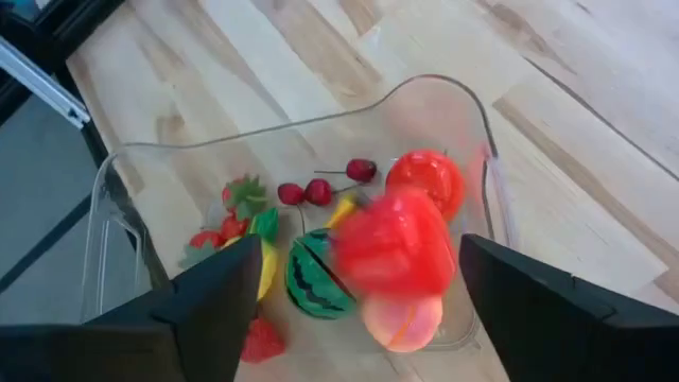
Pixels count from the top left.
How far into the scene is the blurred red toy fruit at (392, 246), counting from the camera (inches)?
7.5 inches
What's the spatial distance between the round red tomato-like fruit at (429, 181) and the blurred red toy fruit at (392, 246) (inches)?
2.4 inches
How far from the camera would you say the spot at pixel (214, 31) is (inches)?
14.9 inches
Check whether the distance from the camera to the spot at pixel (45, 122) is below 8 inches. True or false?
false
